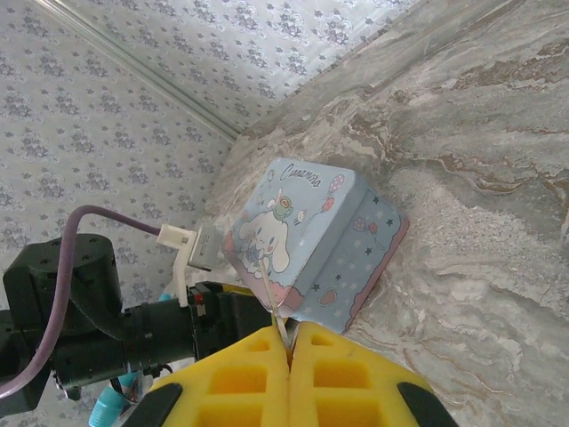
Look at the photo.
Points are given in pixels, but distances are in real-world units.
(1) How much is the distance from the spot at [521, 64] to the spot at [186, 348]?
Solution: The real-world distance between the spot at [521, 64] and the spot at [186, 348] is approximately 36.7 centimetres.
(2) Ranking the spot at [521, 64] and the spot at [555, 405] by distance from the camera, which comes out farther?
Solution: Seen from the camera, of the spot at [521, 64] and the spot at [555, 405] the further one is the spot at [521, 64].
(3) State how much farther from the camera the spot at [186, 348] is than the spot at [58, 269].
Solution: Behind the spot at [58, 269], at a greater camera distance, sits the spot at [186, 348], by 5.4 centimetres.
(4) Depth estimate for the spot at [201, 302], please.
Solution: Along the camera's viewing axis, the spot at [201, 302] is 28.1 centimetres out.
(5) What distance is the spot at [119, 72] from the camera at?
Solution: Looking through the camera, the spot at [119, 72] is about 81.2 centimetres away.
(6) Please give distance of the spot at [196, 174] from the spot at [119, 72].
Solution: The straight-line distance between the spot at [196, 174] and the spot at [119, 72] is 29.6 centimetres.
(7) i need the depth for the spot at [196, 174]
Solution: The z-distance from the camera to the spot at [196, 174] is 88.5 centimetres.
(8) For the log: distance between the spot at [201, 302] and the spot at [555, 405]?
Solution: The spot at [201, 302] and the spot at [555, 405] sit about 23.1 centimetres from each other.
